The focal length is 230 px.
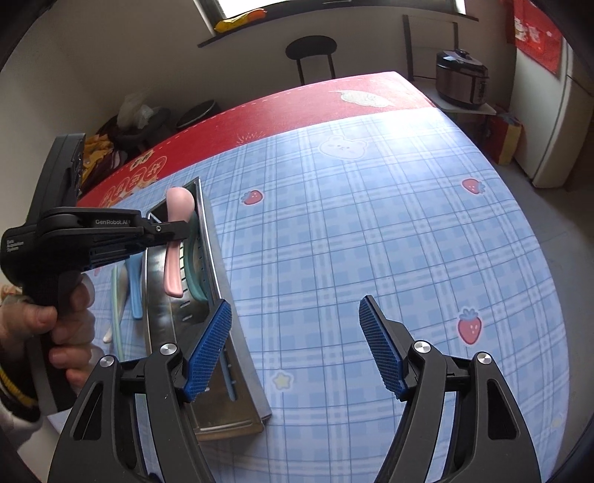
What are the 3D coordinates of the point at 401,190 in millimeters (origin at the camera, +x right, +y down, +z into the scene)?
(116, -60, 221)

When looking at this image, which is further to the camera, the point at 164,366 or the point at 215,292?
the point at 215,292

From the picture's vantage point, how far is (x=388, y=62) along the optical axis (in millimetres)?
857

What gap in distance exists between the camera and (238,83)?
95.2cm

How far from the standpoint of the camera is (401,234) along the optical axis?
0.649ft

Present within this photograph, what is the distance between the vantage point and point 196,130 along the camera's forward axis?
47.0 centimetres

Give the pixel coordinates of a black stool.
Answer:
(311, 48)

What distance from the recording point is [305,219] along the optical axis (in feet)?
0.781

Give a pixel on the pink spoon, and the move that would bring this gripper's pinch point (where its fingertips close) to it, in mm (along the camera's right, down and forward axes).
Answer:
(175, 256), offset (-107, -27, 58)

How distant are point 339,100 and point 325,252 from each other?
0.315m

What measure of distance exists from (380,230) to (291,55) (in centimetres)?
107.8

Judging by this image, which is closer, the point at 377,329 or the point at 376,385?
the point at 377,329

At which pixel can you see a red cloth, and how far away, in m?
[297, 100], 0.396 m

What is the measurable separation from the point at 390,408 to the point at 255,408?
0.099 meters

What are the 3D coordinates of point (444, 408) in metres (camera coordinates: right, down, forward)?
(0.116, 0.124, 0.114)

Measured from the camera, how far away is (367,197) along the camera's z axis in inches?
9.03

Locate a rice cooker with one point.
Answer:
(462,78)

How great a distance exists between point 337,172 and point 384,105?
0.630 ft

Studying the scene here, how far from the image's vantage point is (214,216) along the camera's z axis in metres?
0.283

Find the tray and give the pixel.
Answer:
(225, 294)

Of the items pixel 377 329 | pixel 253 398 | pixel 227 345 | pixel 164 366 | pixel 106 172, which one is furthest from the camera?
pixel 106 172

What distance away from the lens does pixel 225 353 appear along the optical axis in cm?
18.6
